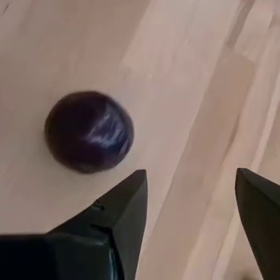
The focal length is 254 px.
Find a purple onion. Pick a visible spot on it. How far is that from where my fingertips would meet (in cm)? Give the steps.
Where the fingertips would meet: at (188, 184), depth: about 10.9 cm
Purple onion: at (88, 131), depth: about 18.3 cm
Forward = object depth - fingertip depth = 18.3 - 10.9 = 7.4 cm
Right of the fingertips: about -6.5 cm
Down from the fingertips: about -2.6 cm
Total distance = sqrt(forward^2 + right^2 + down^2) = sqrt(7.4^2 + (-6.5)^2 + (-2.6)^2) = 10.2 cm
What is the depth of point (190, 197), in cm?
25.9
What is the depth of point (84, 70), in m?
0.236
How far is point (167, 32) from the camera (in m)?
0.268
